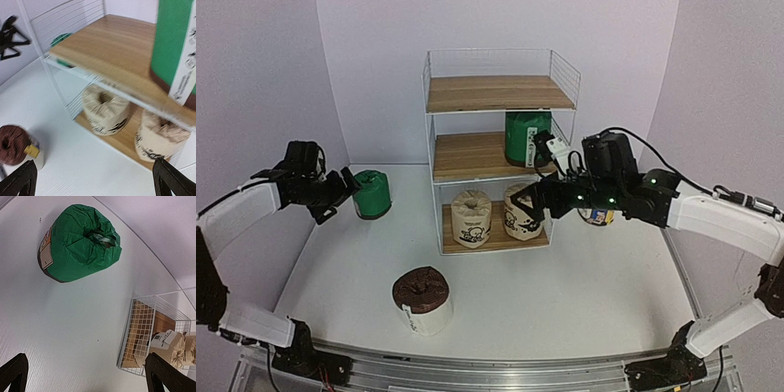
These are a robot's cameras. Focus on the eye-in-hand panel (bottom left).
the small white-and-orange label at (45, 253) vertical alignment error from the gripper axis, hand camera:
51 mm up.
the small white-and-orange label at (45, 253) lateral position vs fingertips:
70 mm left.
